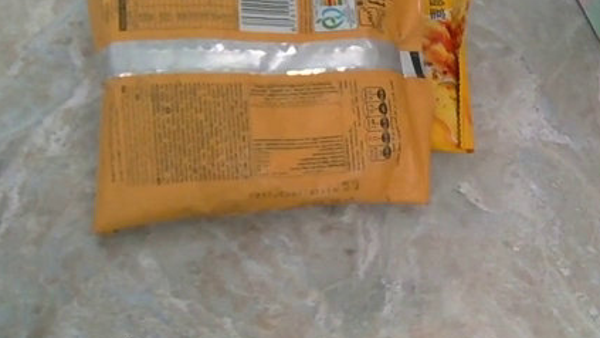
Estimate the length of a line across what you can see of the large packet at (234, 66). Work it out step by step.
Physical size ~ 16.3 cm
Edge pixels: (108, 73), (420, 58)
Apparent size = sqrt((420 - 108)**2 + (73 - 58)**2) = 312 px
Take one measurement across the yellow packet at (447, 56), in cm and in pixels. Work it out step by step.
Physical size ~ 2.5 cm
Edge pixels: (424, 56), (465, 56)
Apparent size = 465 - 424 = 41 px
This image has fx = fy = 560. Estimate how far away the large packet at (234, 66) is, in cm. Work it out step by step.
Distance from the camera = focal length * physical size / apparent size = 560 * 16.3 / 312 = 29.3 cm
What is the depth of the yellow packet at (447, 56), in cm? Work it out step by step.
Distance from the camera = focal length * physical size / apparent size = 560 * 2.5 / 41 = 34.1 cm
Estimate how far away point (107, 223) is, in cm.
26.1
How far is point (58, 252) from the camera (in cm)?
26.3
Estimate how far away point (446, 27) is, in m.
0.338
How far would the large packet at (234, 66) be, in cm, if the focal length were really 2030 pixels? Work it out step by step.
Distance from the camera = focal length * physical size / apparent size = 2030 * 16.3 / 312 = 106.1 cm
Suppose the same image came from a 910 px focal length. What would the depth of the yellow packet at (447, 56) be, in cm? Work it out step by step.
Distance from the camera = focal length * physical size / apparent size = 910 * 2.5 / 41 = 55.5 cm
